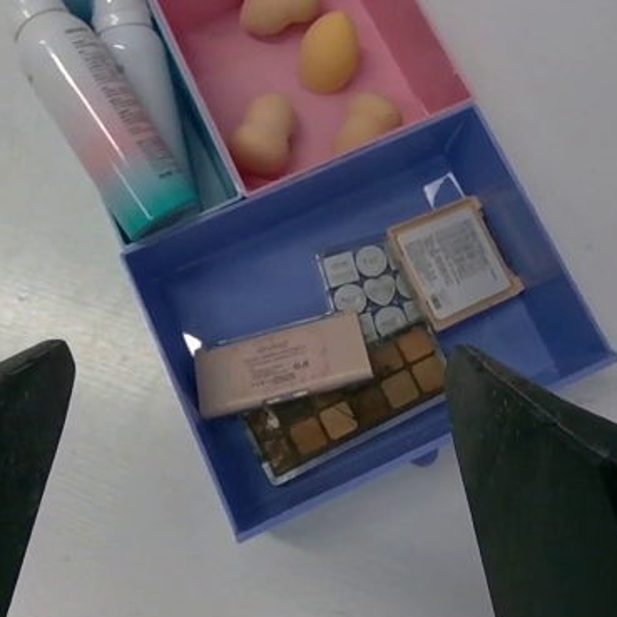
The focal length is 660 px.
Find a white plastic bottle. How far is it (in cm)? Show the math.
Location: (144, 188)
Edges: (58, 126), (126, 82)
Apparent size = √((126 − 58)² + (126 − 82)²) = 81 px
True size ≈ 4.3 cm
Depth = focal length × true size ÷ apparent size = 660 × 4.3 ÷ 81 = 35.0 cm
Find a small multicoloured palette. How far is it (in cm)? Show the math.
Location: (363, 280)
Edges: (347, 244), (386, 335)
Apparent size = √((386 − 347)² + (335 − 244)²) = 99 px
True size ≈ 6.3 cm
Depth = focal length × true size ÷ apparent size = 660 × 6.3 ÷ 99 = 42.0 cm
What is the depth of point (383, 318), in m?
0.41
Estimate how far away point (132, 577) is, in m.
0.39
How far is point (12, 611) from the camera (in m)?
0.39
